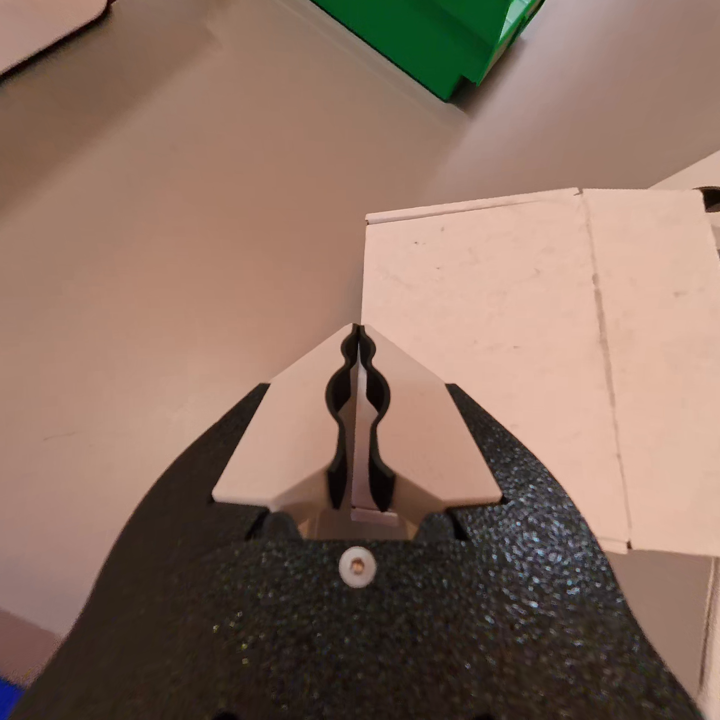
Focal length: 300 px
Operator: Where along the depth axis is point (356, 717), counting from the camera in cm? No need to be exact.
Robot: 4 centimetres
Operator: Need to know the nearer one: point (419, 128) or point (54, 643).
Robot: point (54, 643)
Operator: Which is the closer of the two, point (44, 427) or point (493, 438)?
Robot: point (493, 438)
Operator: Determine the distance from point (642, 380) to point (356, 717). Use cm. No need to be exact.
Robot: 14 centimetres
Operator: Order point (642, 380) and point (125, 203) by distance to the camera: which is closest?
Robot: point (642, 380)
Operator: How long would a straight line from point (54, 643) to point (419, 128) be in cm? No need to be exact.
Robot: 39 centimetres
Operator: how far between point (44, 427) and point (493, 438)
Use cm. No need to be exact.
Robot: 21 centimetres
